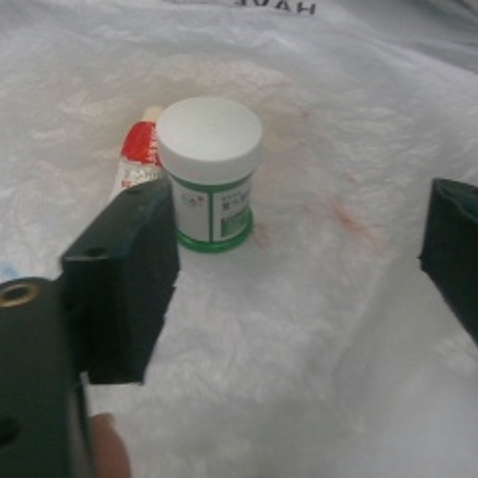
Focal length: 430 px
Any idea how wide the round white cap @ (206,126) is? Reply in plain English.
The width of the round white cap @ (206,126) is 3.7 cm.

distance from camera to the round white cap @ (206,126)? Reply in plain English.
The distance between the lens and the round white cap @ (206,126) is 16.4 cm.

